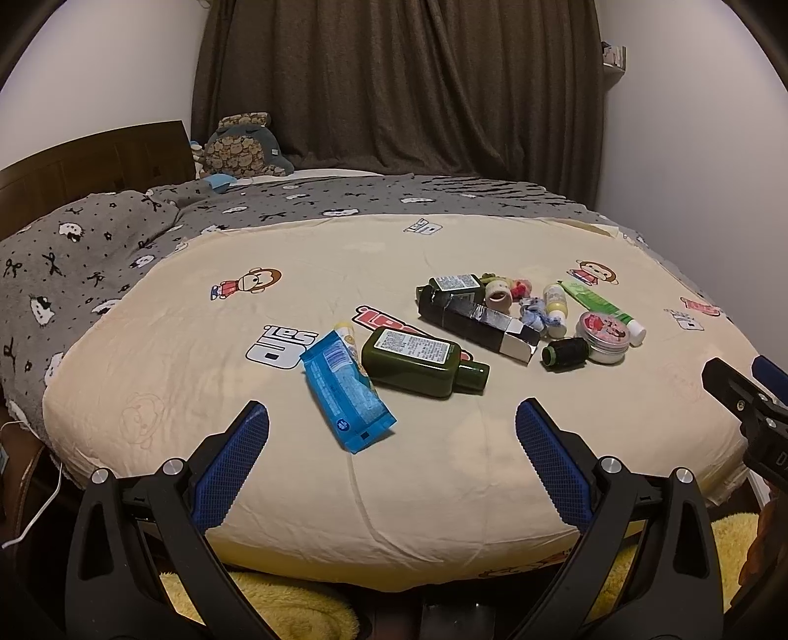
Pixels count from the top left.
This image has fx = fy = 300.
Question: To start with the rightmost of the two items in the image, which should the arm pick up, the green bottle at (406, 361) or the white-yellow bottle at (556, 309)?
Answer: the white-yellow bottle

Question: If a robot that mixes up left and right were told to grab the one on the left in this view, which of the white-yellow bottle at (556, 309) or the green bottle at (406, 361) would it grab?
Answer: the white-yellow bottle

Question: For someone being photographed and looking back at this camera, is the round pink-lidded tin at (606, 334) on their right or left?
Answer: left

